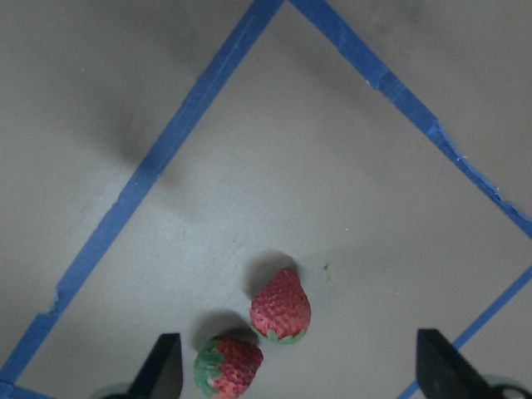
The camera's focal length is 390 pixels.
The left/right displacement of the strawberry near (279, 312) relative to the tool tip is 6 mm left.
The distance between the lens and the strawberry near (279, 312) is 191 mm.
